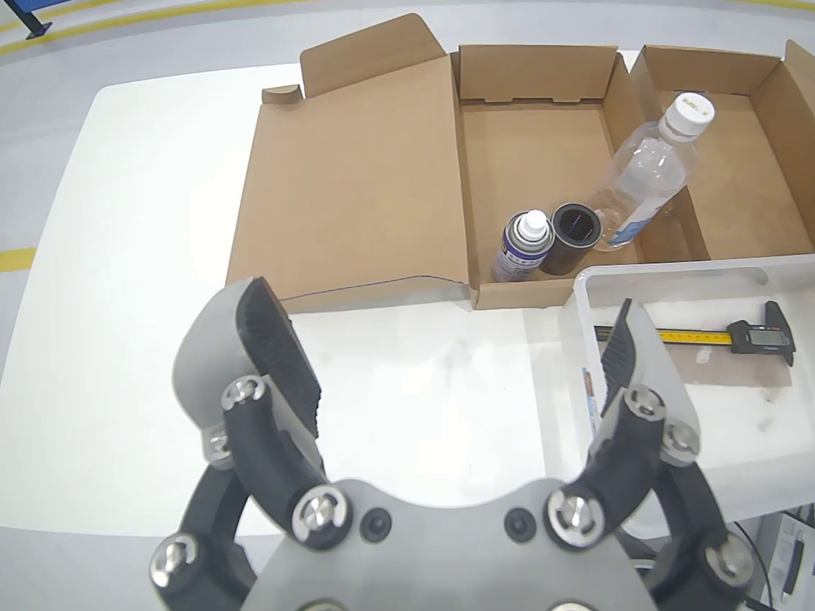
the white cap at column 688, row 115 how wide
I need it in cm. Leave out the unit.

3.6

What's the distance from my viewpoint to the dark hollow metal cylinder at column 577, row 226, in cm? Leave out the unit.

34.0

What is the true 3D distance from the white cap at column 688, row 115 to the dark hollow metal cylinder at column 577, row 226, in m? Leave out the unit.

0.129

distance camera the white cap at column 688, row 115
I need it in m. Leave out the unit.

0.235

